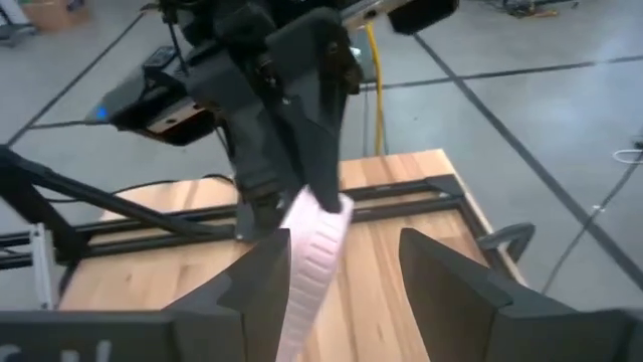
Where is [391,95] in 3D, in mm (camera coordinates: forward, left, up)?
(2733, -617, 737)

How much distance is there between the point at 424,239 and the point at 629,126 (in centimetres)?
295.4

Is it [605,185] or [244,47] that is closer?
[244,47]

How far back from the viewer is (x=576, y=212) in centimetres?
168.5

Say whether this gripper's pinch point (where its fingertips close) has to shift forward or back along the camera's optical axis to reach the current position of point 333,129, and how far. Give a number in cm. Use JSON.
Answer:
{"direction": "forward", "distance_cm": 4.1}

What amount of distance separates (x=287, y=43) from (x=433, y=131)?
235.0 centimetres

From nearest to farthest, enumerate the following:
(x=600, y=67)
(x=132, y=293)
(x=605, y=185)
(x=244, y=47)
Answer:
(x=244, y=47) → (x=132, y=293) → (x=605, y=185) → (x=600, y=67)

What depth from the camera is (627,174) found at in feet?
6.081

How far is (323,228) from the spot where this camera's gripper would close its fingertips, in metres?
0.024

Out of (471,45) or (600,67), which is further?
(471,45)

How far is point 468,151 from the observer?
212.3cm

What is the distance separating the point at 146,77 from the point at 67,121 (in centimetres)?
316.4

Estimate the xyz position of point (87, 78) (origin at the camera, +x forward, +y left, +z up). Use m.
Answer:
(3.197, 2.285, 1.031)

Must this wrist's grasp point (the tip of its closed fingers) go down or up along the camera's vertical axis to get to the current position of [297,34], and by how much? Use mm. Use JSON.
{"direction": "up", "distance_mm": 81}

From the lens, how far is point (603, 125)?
220.0 cm

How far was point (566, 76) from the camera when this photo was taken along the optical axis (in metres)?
2.707

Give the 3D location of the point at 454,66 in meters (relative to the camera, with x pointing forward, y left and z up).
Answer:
(3.000, -1.268, 1.074)

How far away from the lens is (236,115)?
0.504 feet

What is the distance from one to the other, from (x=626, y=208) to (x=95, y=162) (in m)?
3.194

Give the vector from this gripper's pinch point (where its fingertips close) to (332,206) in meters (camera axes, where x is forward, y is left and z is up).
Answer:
(0.028, 0.005, 0.008)

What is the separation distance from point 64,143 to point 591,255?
337.6cm

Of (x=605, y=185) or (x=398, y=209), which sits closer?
(x=398, y=209)

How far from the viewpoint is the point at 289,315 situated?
0.124 meters

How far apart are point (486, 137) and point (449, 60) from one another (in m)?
1.234

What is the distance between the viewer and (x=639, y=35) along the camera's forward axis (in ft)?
10.251

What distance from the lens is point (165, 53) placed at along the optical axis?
18.4 cm

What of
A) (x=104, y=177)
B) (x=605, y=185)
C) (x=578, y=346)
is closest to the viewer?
(x=578, y=346)
